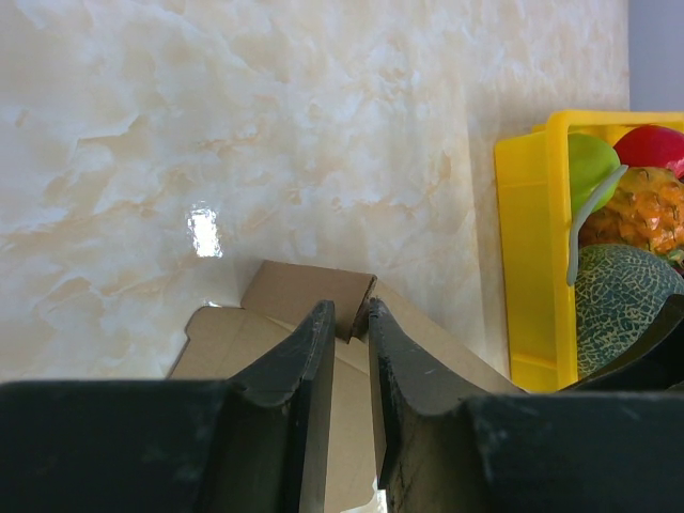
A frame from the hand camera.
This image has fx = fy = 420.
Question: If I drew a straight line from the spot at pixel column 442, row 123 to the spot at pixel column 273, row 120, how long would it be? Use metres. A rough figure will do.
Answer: Around 0.14 meters

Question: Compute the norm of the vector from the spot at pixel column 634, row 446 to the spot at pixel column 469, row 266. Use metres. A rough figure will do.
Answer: Around 0.31 meters

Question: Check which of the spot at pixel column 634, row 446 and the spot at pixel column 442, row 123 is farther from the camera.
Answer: The spot at pixel column 442, row 123

